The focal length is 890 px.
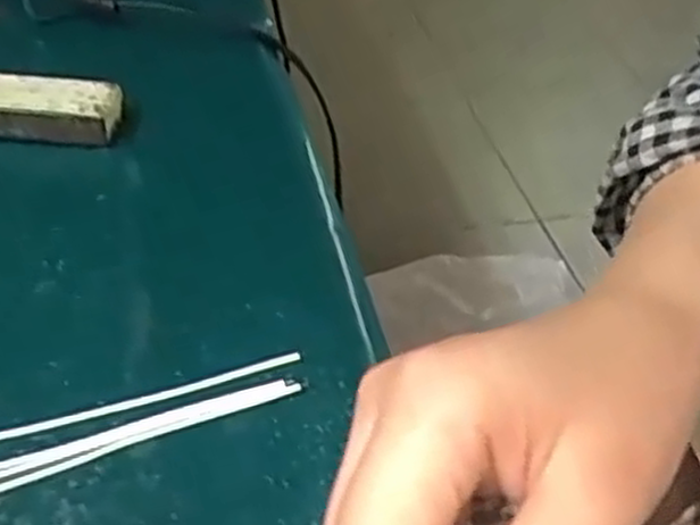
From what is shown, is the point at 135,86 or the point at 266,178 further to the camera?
the point at 135,86

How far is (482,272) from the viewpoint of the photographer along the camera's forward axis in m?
1.164

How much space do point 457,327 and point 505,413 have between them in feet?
3.014

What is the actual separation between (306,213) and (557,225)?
3.785 ft

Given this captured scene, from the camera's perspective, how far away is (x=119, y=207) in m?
0.384

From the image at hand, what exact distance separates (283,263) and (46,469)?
123 mm

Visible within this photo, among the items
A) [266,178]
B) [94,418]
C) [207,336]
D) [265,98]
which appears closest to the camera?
[94,418]

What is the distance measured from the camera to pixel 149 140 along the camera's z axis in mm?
409

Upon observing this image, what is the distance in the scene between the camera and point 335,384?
0.312 metres

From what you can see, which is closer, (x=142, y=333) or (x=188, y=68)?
(x=142, y=333)

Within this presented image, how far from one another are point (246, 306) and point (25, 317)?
0.083m

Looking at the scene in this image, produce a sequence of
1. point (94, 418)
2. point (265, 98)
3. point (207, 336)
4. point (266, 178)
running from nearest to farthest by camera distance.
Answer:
point (94, 418)
point (207, 336)
point (266, 178)
point (265, 98)

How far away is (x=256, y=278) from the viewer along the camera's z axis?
0.353 m

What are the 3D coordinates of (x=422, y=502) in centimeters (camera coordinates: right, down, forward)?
(1.5, 4.9, 17.6)

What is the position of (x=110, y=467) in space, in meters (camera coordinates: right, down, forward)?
(-0.078, 0.067, 0.285)

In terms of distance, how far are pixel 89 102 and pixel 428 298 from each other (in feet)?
2.520

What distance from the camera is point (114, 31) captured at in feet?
1.579

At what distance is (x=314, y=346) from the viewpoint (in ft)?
1.067

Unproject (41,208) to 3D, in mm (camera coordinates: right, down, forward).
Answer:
(-133, -23, 384)

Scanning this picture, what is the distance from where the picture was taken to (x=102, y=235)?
373 mm

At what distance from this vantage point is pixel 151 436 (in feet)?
0.968

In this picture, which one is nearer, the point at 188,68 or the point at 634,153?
the point at 634,153
